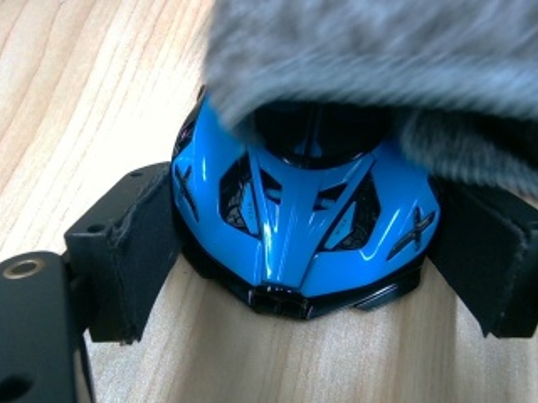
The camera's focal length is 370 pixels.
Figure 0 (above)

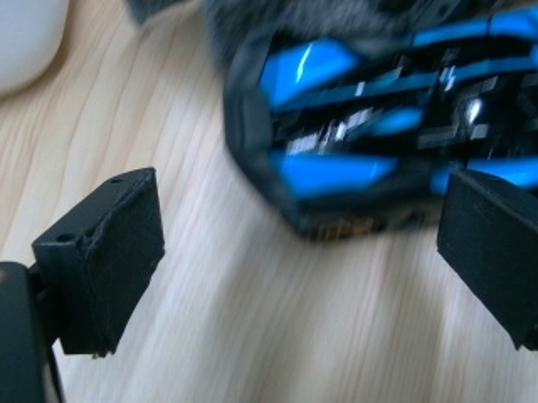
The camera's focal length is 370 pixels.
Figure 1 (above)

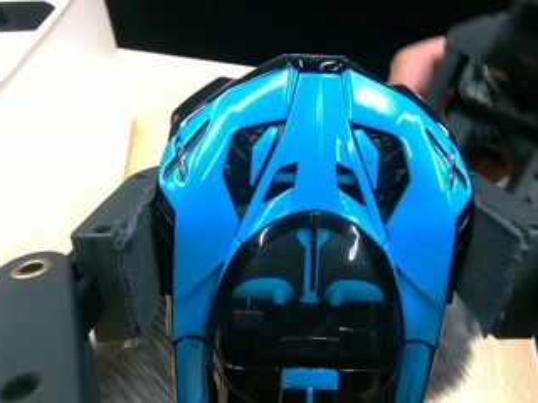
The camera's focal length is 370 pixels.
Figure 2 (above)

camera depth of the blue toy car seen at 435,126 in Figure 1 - 10 cm
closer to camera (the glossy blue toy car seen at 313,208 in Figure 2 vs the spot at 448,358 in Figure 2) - the glossy blue toy car seen at 313,208 in Figure 2
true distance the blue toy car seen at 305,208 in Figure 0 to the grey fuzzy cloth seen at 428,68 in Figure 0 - 4 cm
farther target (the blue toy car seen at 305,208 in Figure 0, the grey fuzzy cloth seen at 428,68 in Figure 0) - the blue toy car
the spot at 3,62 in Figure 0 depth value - 14 cm
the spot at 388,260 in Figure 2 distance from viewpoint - 8 cm
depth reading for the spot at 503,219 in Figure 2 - 7 cm
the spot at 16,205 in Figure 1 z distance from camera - 14 cm
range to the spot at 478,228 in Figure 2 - 8 cm
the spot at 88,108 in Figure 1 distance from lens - 16 cm
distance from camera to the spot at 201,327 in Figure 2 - 8 cm
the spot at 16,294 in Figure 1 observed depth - 6 cm
